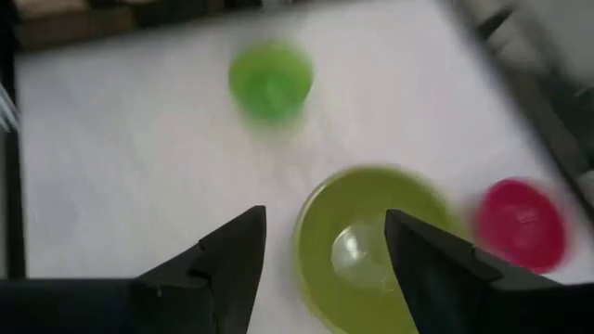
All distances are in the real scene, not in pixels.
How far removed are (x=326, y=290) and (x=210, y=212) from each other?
17.8 cm

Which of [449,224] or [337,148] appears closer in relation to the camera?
[449,224]

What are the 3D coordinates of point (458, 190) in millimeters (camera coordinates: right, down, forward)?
(231, 32, 431)

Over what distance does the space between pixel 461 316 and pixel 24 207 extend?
0.50 m

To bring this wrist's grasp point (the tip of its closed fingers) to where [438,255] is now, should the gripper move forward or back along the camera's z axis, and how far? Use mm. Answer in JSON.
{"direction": "back", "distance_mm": 37}

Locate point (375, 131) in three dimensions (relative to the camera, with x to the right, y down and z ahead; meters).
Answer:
(0.120, -0.057, 0.464)

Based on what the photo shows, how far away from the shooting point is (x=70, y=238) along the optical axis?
37.2 cm

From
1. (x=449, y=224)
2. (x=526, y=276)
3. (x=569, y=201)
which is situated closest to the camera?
(x=526, y=276)

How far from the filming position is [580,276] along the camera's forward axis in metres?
0.38

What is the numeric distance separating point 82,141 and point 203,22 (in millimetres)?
281

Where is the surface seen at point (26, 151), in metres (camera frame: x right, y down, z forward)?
(-0.380, -0.023, 0.418)

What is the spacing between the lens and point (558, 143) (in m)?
0.46

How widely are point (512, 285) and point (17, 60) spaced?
0.68 meters

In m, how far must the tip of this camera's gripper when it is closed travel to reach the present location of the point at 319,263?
0.25

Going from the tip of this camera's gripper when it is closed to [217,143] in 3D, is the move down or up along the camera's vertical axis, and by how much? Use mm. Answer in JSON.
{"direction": "up", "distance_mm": 55}

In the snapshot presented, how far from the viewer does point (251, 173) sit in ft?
1.38

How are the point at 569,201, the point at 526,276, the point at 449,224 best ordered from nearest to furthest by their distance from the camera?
the point at 526,276, the point at 449,224, the point at 569,201

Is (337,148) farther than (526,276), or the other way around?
(337,148)

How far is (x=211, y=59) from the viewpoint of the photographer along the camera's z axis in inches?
19.64

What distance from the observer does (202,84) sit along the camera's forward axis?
1.570 ft

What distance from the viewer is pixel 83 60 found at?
0.49 m

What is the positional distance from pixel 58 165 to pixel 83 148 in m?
0.04

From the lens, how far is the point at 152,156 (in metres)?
0.42

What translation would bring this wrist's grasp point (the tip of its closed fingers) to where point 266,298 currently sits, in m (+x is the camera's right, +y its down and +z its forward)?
(-0.047, 0.136, 0.247)

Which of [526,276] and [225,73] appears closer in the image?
[526,276]

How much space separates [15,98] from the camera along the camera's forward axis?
453mm

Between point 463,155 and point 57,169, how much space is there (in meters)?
0.59
